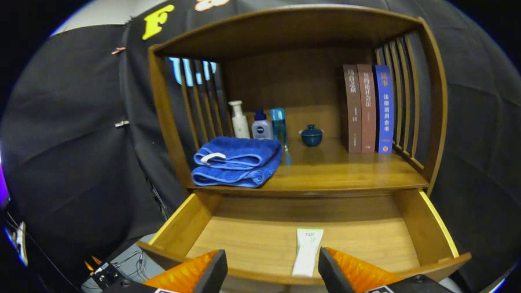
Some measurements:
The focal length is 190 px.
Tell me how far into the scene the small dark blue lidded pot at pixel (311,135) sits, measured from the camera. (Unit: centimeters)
52.5
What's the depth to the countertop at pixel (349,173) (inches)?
15.0
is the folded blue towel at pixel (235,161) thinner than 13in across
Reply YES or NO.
YES.
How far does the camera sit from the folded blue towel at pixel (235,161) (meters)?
0.391
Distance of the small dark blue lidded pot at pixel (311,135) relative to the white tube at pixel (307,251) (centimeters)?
35.6
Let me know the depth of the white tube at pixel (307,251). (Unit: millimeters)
326
